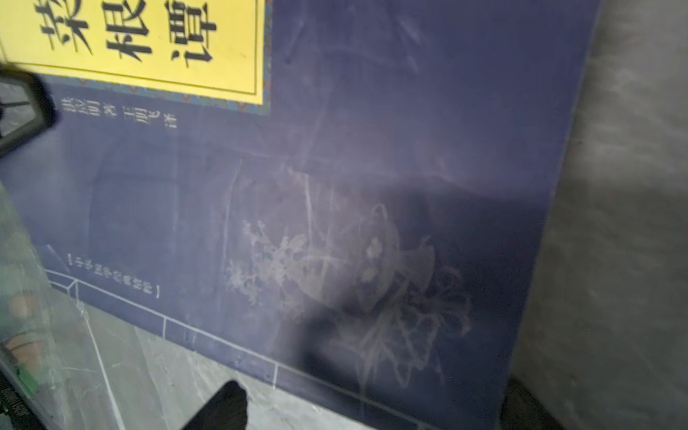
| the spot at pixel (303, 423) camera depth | 13.9 cm. |
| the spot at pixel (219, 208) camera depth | 11.0 cm. |
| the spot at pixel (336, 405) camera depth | 10.9 cm. |
